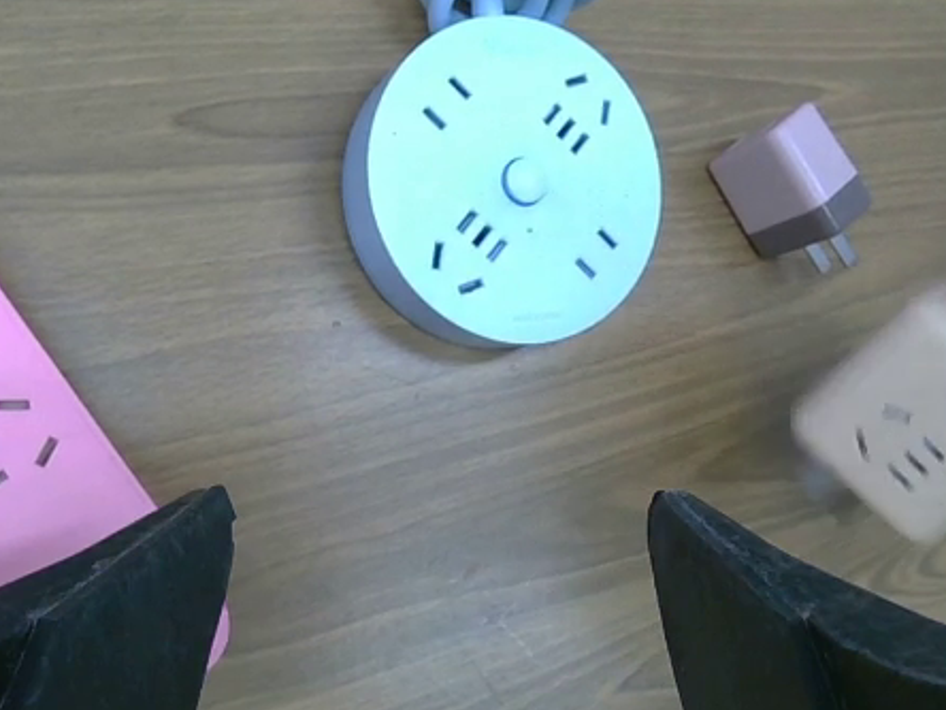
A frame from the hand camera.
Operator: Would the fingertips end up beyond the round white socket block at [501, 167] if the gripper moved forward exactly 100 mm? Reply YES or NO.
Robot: NO
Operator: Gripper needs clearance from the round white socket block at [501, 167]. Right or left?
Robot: left
